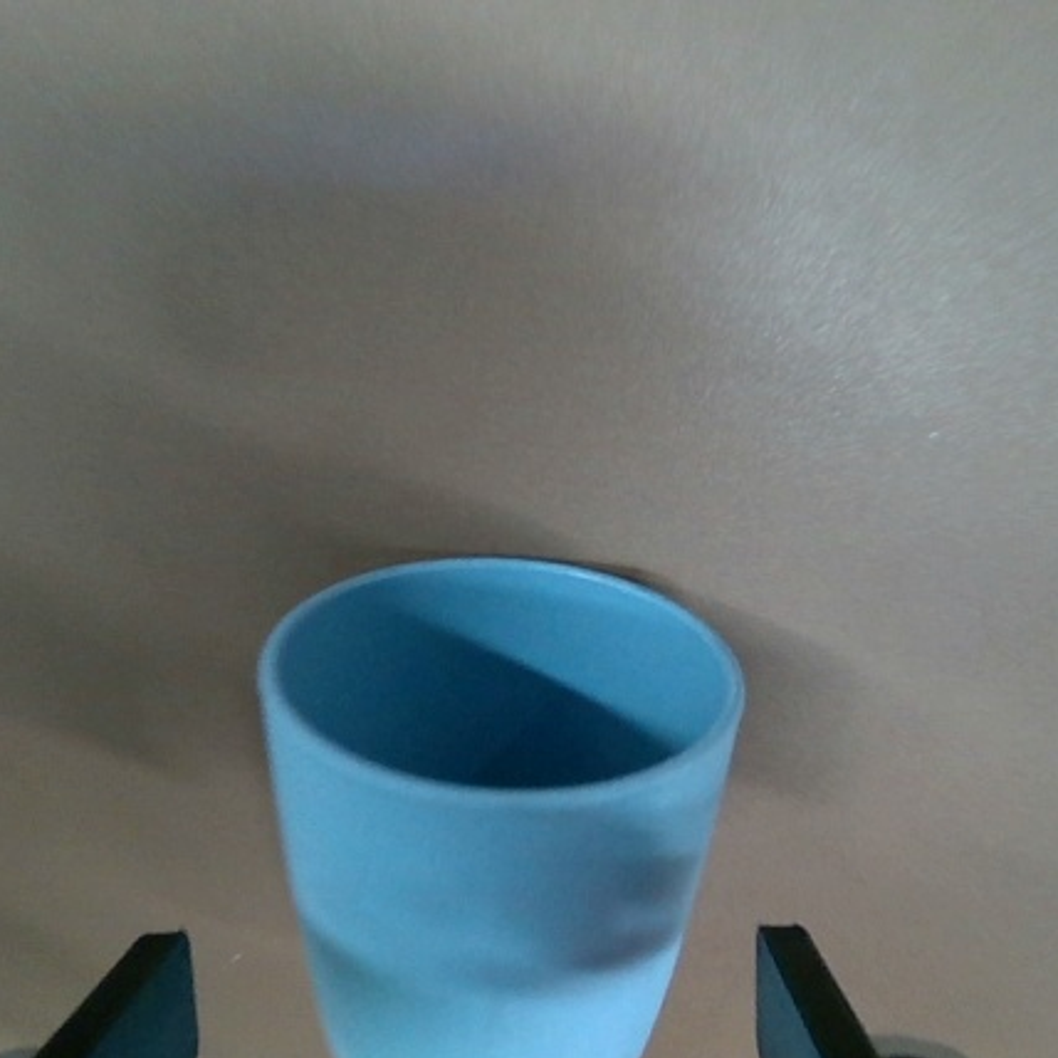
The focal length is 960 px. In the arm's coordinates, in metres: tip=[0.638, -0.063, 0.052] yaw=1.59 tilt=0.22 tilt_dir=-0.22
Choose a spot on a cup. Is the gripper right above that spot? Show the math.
Cup: pixel (498, 730)
Spot straight below the gripper: (477, 945)
Gap right in the picture ≈ 0.000 m
Gap up in the picture ≈ 0.020 m
Picture right, in the arm's axes = (cos(yaw), sin(yaw)) = (cos(1.59), sin(1.59)) = (-0.019, 1.000)
Picture up, in the arm's axes = (-sin(yaw), cos(yaw)) = (-1.000, -0.019)
Move = gap right × picture right + gap up × picture up = 0.000 × (-0.019, 1.000) + 0.020 × (-1.000, -0.019) = (-0.020, 0.000) m
Target = tip + move = (0.638, -0.063) + (-0.020, 0.000) = (0.618, -0.063) m
Length of the move = √((-0.020)² + 0.000²) = 0.02000 m
Lined up (within 0.02 m)? 0.02000 ≥ 0.02, so no
